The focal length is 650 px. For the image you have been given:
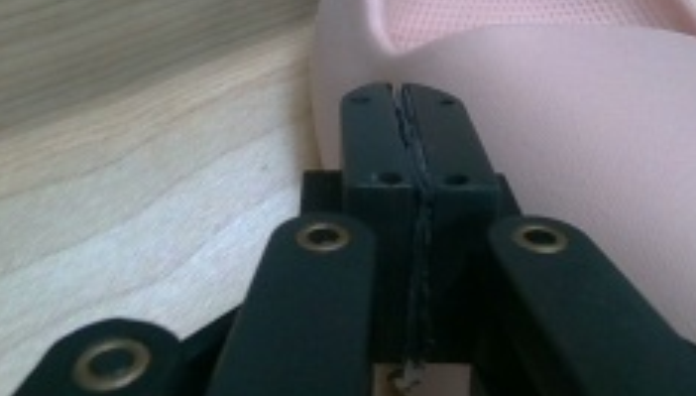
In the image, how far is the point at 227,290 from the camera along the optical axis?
0.135 m

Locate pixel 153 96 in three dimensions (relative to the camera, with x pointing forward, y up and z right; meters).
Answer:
(0.146, 0.023, -0.044)

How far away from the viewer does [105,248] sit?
0.132 meters

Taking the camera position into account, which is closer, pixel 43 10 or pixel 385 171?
pixel 385 171

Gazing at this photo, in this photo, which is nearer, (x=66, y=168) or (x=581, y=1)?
(x=66, y=168)

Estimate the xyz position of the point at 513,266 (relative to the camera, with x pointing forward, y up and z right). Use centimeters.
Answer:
(7.1, -0.7, 1.8)

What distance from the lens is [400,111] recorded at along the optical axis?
0.102 metres

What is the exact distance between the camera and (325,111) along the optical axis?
14.6 cm

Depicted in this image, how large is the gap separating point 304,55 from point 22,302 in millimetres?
83

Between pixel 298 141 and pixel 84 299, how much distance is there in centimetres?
5.7

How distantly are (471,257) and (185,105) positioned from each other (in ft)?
0.291

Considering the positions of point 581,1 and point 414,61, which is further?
point 581,1

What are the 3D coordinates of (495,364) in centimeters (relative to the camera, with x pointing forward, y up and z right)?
(7.8, -2.0, 1.8)

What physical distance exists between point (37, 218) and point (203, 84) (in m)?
0.046

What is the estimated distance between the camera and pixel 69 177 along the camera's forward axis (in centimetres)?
13.5

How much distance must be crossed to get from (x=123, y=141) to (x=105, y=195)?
0.013m

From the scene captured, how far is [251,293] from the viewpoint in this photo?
66 mm

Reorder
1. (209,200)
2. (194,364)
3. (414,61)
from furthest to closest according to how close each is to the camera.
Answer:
(209,200) > (414,61) > (194,364)

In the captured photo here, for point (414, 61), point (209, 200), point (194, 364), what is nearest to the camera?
point (194, 364)

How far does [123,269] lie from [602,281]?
96 millimetres

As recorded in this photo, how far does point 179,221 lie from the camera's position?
138 mm

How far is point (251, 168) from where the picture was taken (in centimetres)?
14.6

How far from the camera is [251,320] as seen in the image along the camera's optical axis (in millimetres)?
63
